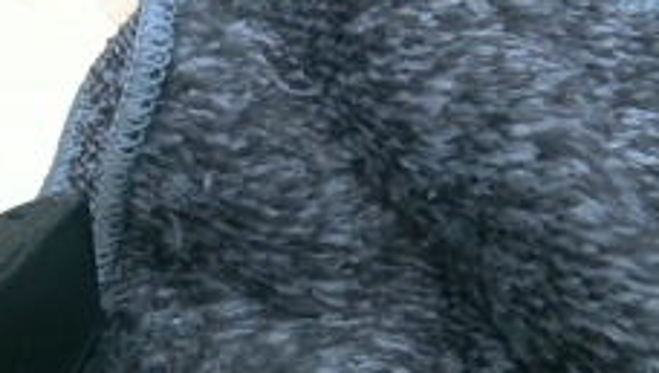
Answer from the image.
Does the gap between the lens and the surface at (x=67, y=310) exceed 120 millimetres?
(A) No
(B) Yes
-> A
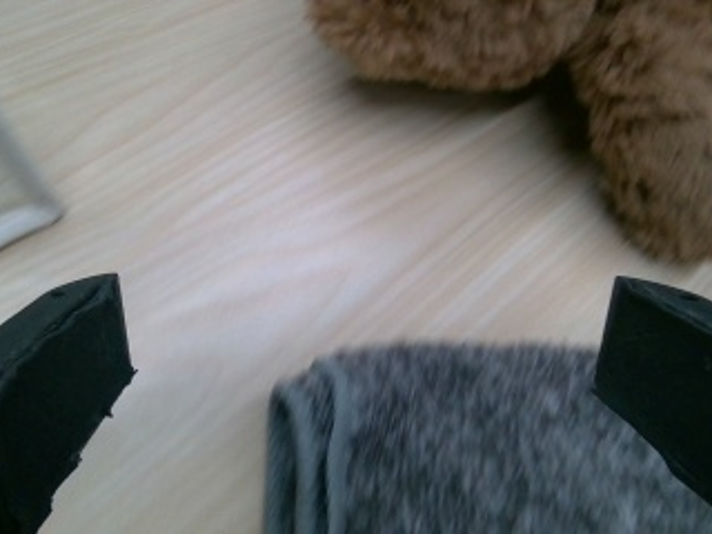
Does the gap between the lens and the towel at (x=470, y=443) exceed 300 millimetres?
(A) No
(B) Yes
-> A
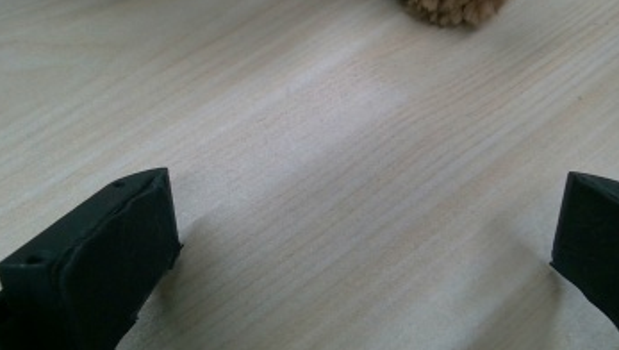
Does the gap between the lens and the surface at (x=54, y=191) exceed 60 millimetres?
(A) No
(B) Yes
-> B
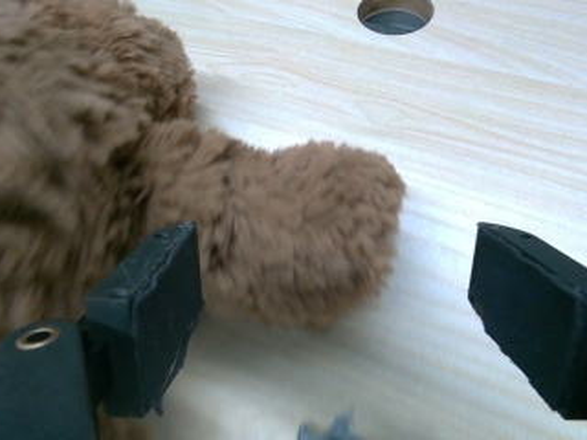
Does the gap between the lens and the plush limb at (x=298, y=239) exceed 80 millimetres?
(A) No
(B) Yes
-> B
